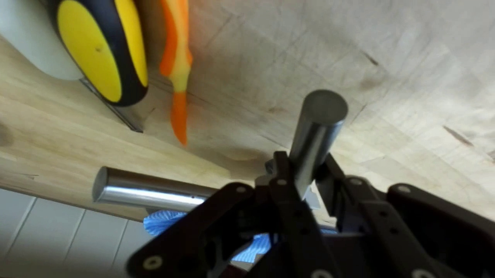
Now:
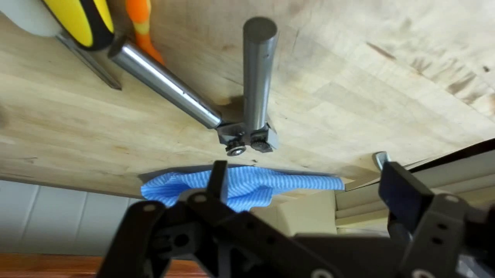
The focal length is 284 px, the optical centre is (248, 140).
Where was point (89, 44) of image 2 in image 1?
[116, 100]
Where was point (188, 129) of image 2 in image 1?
[207, 174]
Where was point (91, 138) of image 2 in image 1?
[99, 167]
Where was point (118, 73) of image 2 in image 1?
[143, 117]
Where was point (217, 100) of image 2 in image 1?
[247, 154]
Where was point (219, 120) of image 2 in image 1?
moved
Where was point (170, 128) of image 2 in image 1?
[188, 170]
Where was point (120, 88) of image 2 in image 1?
[142, 131]
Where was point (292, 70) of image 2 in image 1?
[343, 140]
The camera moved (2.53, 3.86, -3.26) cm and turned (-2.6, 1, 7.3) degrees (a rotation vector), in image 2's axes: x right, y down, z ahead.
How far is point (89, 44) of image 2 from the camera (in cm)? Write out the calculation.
Same point in image 1: (116, 100)
Lens distortion: small
Corrected for the turn = (116, 100) rotated by (2.6, -1, -7.3) degrees = (104, 104)
Disparity in y = 104 − 44 = 60 px
Pixels from centre = 104 − 140 = -36 px
Depth = (focal length × move down − pixels from centre × move ahead) / disparity = (284 × 3.86 − (-36) × (-3.26)) / 60 = (1096.24 − 117.36) / 60 = 978.88 / 60 = 16.3 cm
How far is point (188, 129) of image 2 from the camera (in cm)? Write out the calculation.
Same point in image 1: (207, 174)
Lens distortion: small
Corrected for the turn = (207, 174) rotated by (2.6, -1, -7.3) degrees = (206, 166)
Disparity in y = 166 − 129 = 37 px
Pixels from centre = 166 − 140 = 26 px
Depth = (focal length × move down − pixels from centre × move ahead) / disparity = (284 × 3.86 − 26 × (-3.26)) / 37 = (1096.24 − (-84.76)) / 37 = 1181 / 37 = 31.9 cm
